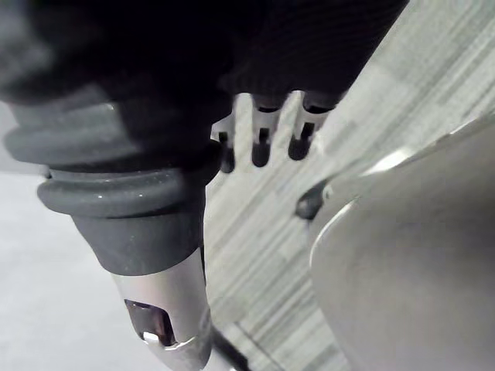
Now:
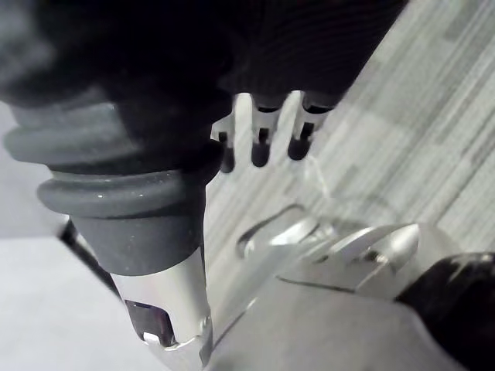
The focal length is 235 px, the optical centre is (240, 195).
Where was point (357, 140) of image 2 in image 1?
[359, 95]
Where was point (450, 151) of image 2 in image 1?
[451, 112]
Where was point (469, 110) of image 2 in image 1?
[477, 71]
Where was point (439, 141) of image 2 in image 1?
[442, 101]
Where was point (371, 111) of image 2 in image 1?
[377, 64]
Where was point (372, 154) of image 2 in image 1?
[372, 110]
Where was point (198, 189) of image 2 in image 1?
on the gripper
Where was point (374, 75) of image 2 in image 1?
hidden
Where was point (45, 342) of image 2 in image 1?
[34, 270]
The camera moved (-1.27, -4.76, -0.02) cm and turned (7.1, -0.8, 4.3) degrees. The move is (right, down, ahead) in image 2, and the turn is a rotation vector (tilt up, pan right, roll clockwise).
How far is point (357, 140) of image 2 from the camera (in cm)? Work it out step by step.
Match in image 1: (359, 95)
Lens distortion: small
With the camera's turn undone = (359, 95) rotated by (-7.1, 0.8, -4.3) degrees = (351, 119)
Parallax in y = 119 - 140 = -21 px
Pixels from centre = 119 - 195 = -76 px
Depth = (focal length * move down - pixels from centre * move ahead) / parallax = (235 * (-4.76) - (-76) * (-0.02)) / (-21) = (-1118.6 - 1.52) / (-21) = -1120.12 / (-21) = 53.3 cm
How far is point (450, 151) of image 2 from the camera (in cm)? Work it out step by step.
Match in image 1: (451, 112)
Lens distortion: small
With the camera's turn undone = (451, 112) rotated by (-7.1, 0.8, -4.3) degrees = (443, 128)
Parallax in y = 128 - 151 = -23 px
Pixels from centre = 128 - 195 = -67 px
Depth = (focal length * move down - pixels from centre * move ahead) / parallax = (235 * (-4.76) - (-67) * (-0.02)) / (-23) = (-1118.6 - 1.34) / (-23) = -1119.94 / (-23) = 48.7 cm
